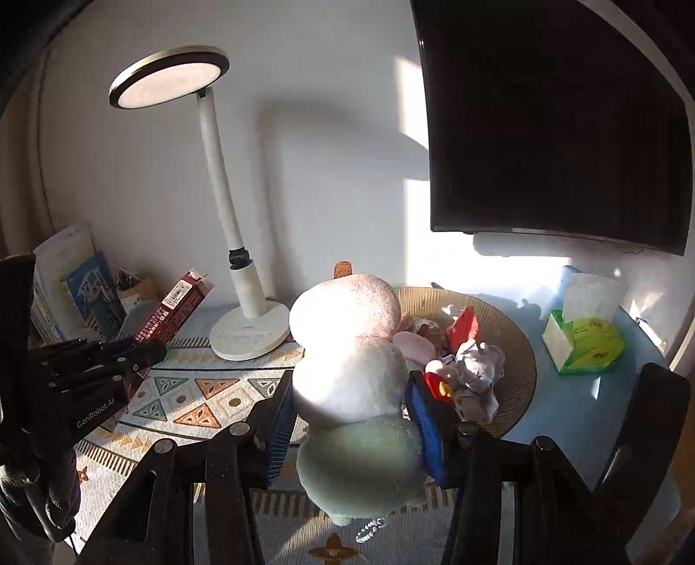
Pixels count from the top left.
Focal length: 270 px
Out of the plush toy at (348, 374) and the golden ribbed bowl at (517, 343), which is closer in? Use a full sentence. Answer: For the plush toy at (348, 374) versus the golden ribbed bowl at (517, 343), closer to the camera is the plush toy.
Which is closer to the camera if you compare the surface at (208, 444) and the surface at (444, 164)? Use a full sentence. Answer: The surface at (208, 444) and the surface at (444, 164) differ in depth, and the closer of them is the surface at (208, 444).
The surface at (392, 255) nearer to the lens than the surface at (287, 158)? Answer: no
